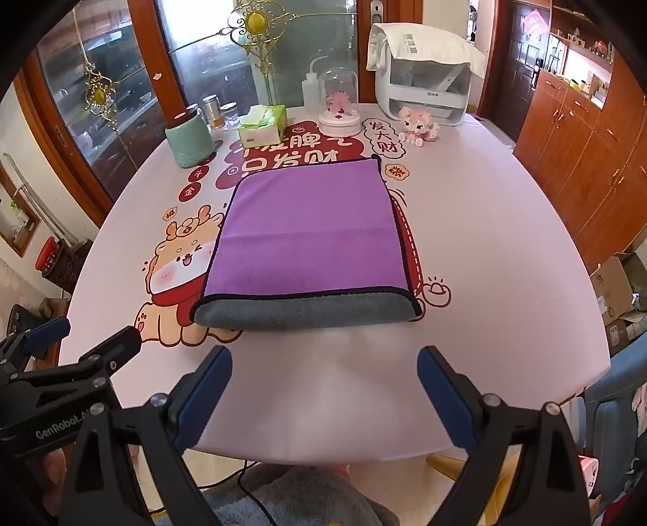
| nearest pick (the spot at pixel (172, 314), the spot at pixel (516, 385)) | the spot at pixel (516, 385) |
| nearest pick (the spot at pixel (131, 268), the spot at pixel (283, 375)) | the spot at pixel (283, 375) |
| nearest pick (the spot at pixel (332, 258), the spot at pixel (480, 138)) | the spot at pixel (332, 258) |
